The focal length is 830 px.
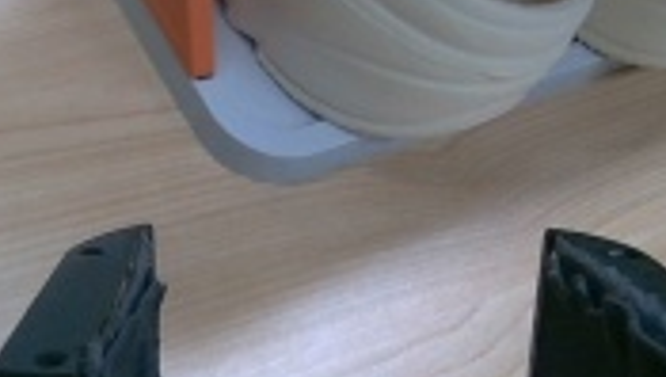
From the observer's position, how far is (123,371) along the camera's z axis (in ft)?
0.271

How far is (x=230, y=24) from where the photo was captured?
24.0 cm

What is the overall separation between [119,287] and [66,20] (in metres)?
0.162

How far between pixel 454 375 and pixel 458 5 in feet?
0.302

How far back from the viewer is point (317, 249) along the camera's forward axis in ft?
0.725

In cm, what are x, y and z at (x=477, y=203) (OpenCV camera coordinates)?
(4.3, 0.5, 25.3)

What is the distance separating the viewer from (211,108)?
218 mm

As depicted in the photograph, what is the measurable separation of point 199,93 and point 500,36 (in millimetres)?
77

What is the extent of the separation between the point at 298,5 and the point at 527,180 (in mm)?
97

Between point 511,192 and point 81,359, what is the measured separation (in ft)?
0.673

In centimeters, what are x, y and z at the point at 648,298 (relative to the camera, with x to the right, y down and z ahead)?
(3.2, 1.1, 8.6)

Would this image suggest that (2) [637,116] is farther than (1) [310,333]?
Yes

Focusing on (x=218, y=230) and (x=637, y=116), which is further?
(x=637, y=116)

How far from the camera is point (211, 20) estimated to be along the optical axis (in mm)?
216

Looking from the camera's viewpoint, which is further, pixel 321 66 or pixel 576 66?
pixel 576 66

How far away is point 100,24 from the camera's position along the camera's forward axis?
0.234 m

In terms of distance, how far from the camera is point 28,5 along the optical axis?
228 mm

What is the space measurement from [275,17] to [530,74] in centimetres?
6.8

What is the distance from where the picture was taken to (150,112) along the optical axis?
0.224 metres

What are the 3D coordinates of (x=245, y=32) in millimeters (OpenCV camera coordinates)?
(-25, -43, 236)

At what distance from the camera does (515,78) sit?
220 millimetres
